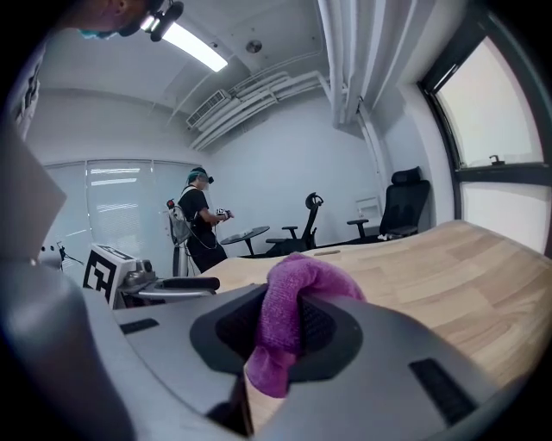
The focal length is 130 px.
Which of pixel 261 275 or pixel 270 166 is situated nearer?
pixel 261 275

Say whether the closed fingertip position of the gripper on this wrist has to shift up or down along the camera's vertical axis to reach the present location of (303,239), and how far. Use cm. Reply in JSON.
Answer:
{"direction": "down", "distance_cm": 16.0}

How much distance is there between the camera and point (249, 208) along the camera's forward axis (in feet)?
8.256

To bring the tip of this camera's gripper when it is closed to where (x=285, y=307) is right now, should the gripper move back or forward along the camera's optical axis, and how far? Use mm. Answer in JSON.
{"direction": "back", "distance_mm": 32}

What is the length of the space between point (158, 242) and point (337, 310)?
246.2 centimetres

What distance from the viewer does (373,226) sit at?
144.2 cm

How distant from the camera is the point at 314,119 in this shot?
1793mm

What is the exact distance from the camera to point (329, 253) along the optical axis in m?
0.533

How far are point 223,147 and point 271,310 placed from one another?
3176 mm

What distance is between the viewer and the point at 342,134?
170.3 centimetres

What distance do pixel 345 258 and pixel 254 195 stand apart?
219.6 cm

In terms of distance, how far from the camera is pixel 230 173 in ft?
8.325

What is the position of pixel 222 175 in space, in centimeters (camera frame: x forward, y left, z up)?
(261.8, 122.6, 99.1)

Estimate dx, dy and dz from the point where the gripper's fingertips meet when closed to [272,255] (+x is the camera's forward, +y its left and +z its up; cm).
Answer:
(146.7, 7.2, -37.5)

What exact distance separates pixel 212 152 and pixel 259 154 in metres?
1.283

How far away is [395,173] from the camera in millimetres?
1046

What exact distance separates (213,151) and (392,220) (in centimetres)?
346.3

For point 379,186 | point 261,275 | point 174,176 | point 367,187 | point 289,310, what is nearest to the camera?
point 289,310

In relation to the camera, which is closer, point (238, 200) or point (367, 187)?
point (367, 187)

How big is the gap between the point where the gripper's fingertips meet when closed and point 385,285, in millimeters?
324

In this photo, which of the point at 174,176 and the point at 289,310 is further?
the point at 174,176

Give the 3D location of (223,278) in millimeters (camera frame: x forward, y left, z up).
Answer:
(568, 262, -278)

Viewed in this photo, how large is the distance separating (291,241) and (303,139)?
5.423ft

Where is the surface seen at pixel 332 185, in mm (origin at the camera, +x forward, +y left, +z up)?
(1927, -848, 554)

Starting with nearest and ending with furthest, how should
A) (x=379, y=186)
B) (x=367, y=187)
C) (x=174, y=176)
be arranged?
(x=379, y=186)
(x=367, y=187)
(x=174, y=176)

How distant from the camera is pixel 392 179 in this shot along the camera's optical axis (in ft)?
3.526

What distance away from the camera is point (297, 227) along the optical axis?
187.8cm
